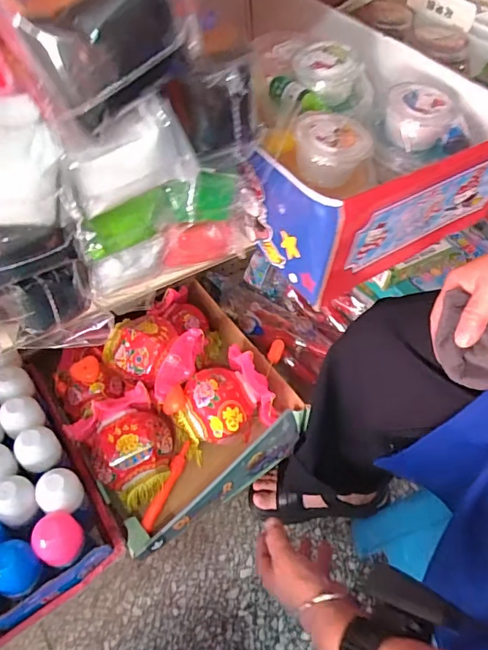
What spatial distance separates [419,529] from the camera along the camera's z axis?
63.3 cm

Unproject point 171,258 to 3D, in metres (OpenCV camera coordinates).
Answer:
(-0.056, -0.051, 0.362)

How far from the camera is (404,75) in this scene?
0.454 meters

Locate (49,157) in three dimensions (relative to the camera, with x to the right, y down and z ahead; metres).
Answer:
(-0.087, -0.075, 0.208)

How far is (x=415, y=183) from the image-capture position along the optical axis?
0.327 meters

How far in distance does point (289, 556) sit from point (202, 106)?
0.396m

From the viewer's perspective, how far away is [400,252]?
393 mm

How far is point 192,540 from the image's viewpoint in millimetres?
812

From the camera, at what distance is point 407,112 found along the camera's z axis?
1.253 ft

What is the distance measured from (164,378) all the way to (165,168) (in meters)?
0.480

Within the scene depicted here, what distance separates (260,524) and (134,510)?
0.837ft

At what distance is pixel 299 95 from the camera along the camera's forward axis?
398 mm

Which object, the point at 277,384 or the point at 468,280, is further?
the point at 277,384

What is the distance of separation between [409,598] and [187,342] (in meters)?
0.464

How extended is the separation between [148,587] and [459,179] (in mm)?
748

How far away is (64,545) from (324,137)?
0.502 metres

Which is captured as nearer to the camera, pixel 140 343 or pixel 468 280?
pixel 468 280

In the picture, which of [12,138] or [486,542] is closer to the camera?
[12,138]

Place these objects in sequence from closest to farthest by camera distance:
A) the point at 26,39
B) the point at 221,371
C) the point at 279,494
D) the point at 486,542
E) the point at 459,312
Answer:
1. the point at 26,39
2. the point at 459,312
3. the point at 486,542
4. the point at 221,371
5. the point at 279,494

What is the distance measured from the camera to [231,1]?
57.6 centimetres

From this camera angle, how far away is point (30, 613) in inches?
22.87

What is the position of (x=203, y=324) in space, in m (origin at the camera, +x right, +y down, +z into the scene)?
(-0.071, -0.001, 0.824)

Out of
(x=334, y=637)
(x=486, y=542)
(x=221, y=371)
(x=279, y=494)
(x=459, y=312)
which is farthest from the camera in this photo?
(x=279, y=494)
